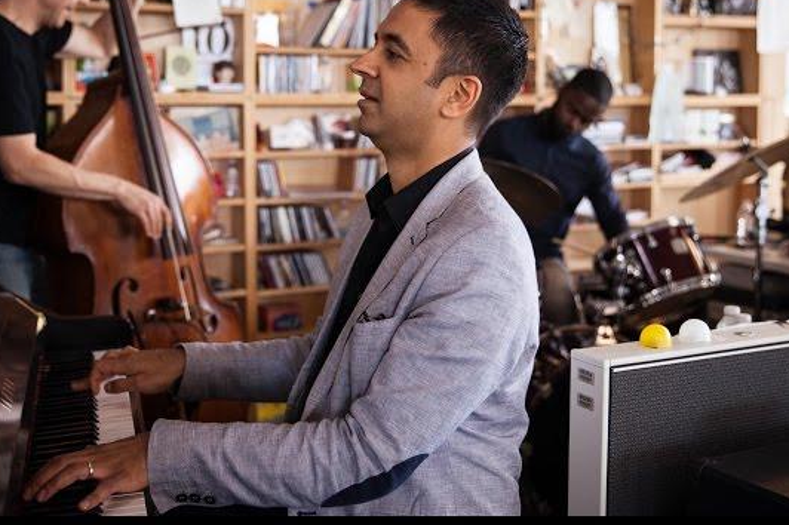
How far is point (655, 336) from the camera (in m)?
1.557
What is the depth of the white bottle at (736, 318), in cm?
179.8
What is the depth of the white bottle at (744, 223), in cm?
406.6
